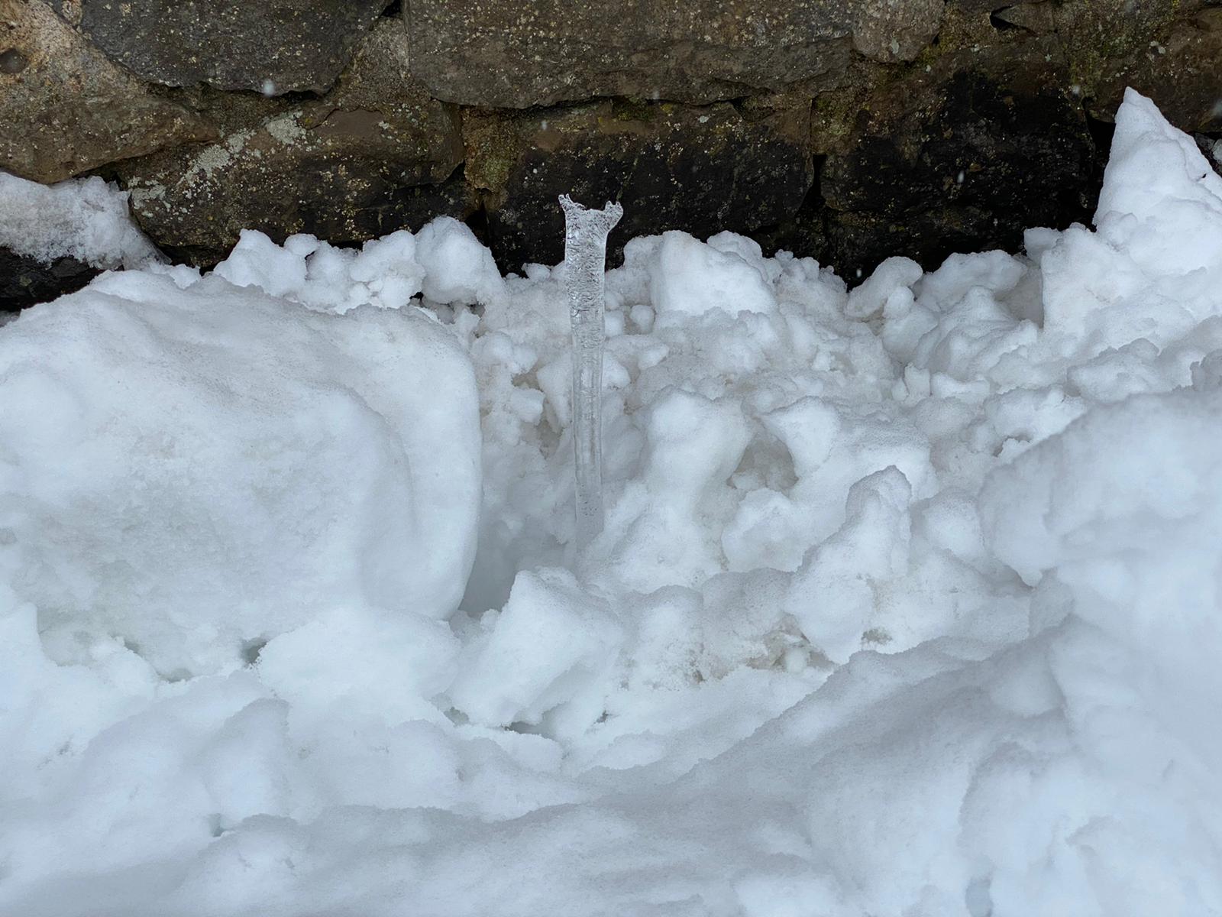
What length does the brown stone at (308, 164) have, in meters?
Answer:
0.37
What length does the large rough stone at (637, 170) have, in meters?
Answer:
0.38
The transparent icicle at (586, 354) and the large rough stone at (637, 170): which of them is farther from the lens?
Answer:
large rough stone
